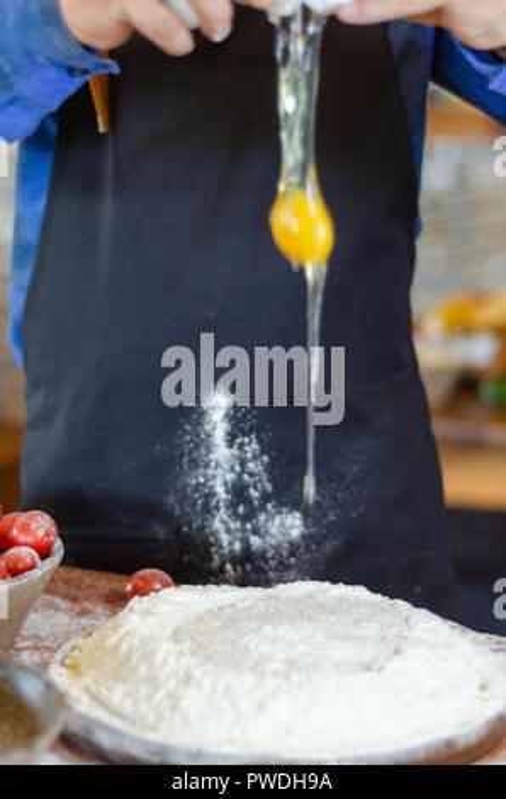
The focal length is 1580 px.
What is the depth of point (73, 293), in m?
1.180
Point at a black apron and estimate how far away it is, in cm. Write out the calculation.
Position in the image: (231, 281)
Opposite edges: (201, 41), (257, 582)
Size in pixels = √((257 − 201)² + (582 − 41)²) = 544 px
Physical size ≈ 40.3 cm
Depth = focal length × physical size ÷ size in pixels = 1580 × 40.3 ÷ 544 = 117.0 cm
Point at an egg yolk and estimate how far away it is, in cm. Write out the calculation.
Position in the image: (303, 226)
Opposite edges: (289, 189), (316, 264)
Size in pixels = √((316 − 289)² + (264 − 189)²) = 80 px
Physical size ≈ 4.7 cm
Depth = focal length × physical size ÷ size in pixels = 1580 × 4.7 ÷ 80 = 92.8 cm
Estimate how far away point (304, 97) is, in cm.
93.0
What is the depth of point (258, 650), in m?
0.874
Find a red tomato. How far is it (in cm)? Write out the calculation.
Position in the image: (148, 583)
Opposite edges: (126, 589), (170, 578)
Size in pixels = √((170 − 126)² + (589 − 578)²) = 45 px
Physical size ≈ 3.0 cm
Depth = focal length × physical size ÷ size in pixels = 1580 × 3.0 ÷ 45 = 105.3 cm
